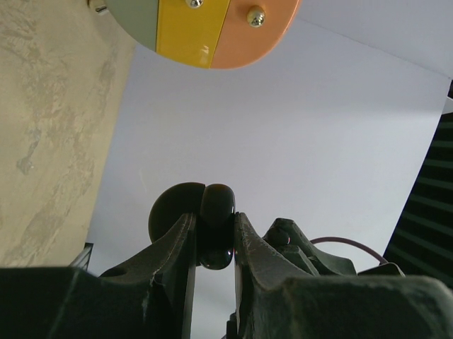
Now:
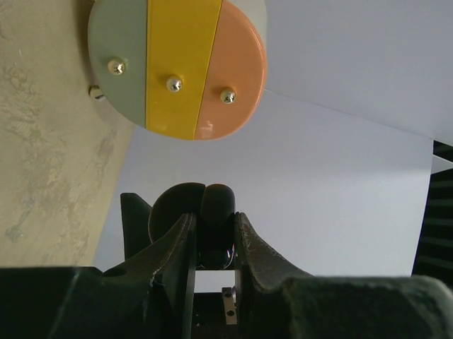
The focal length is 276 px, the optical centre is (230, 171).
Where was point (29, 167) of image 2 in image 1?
[32, 93]
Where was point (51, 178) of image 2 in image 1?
[55, 106]
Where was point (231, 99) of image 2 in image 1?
[259, 22]
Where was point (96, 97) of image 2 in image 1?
[97, 10]
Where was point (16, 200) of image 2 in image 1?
[23, 131]
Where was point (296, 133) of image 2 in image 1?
[310, 65]
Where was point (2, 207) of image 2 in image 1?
[10, 138]
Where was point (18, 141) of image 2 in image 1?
[16, 62]
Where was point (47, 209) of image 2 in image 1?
[53, 140]
